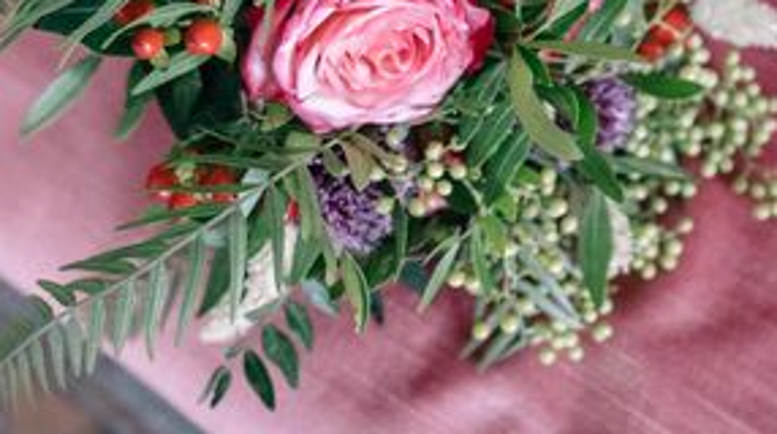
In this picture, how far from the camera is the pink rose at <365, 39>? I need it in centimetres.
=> 59.2
